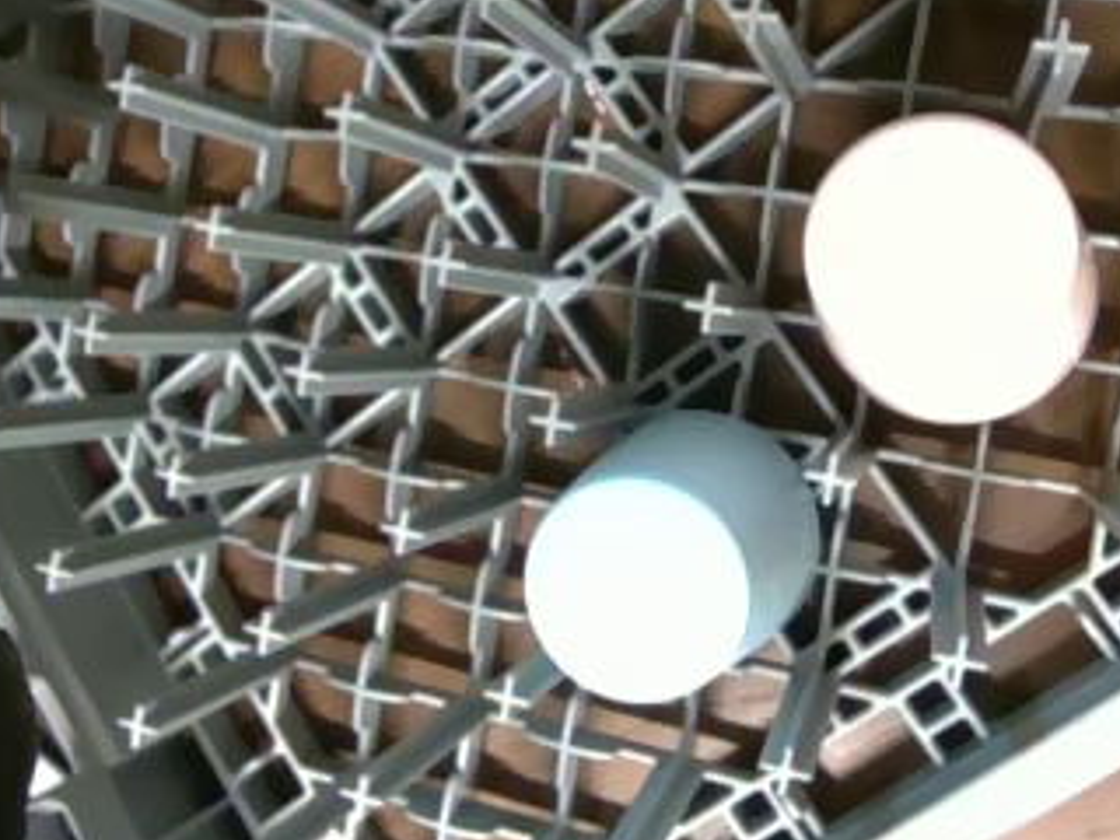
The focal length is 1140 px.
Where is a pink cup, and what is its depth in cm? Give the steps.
Location: (946, 267)
Endpoints: (820, 322), (1076, 217)
Apparent span = √((1076 − 820)² + (322 − 217)²) = 277 px
Real span ≈ 5.8 cm
Depth = focal length × real span ÷ apparent span = 1140 × 5.8 ÷ 277 = 23.9 cm
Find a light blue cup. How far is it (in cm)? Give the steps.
Location: (670, 554)
Endpoints: (596, 464), (746, 653)
Apparent span = √((746 − 596)² + (653 − 464)²) = 241 px
Real span ≈ 5.9 cm
Depth = focal length × real span ÷ apparent span = 1140 × 5.9 ÷ 241 = 27.9 cm
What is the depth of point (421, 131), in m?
0.384
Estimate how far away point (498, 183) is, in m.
0.397
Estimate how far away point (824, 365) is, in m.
0.359
